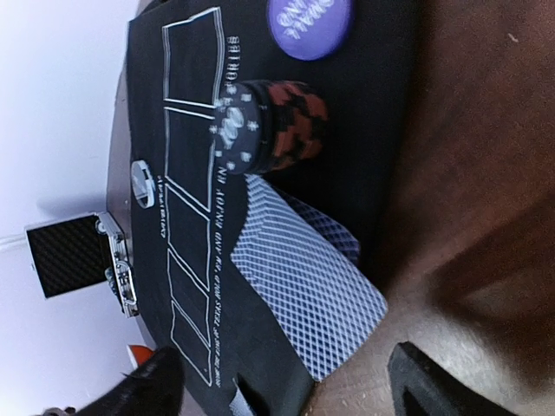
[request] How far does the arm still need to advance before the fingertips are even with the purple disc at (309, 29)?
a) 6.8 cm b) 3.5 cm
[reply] a) 6.8 cm
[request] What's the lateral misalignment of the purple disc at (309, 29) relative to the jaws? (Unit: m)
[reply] 0.010 m to the right
